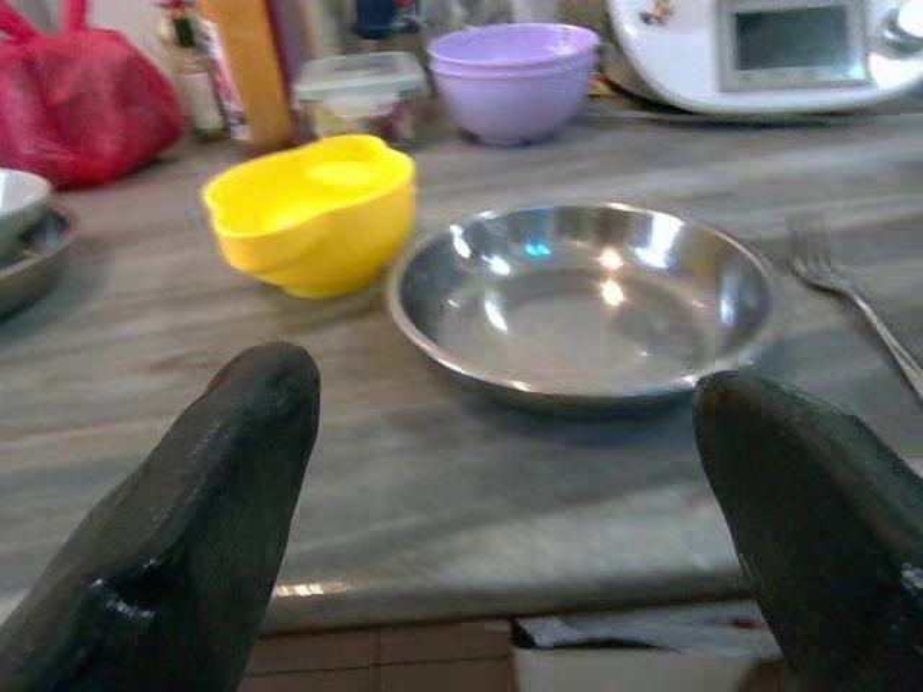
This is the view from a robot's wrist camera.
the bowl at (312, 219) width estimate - 9.5 centimetres
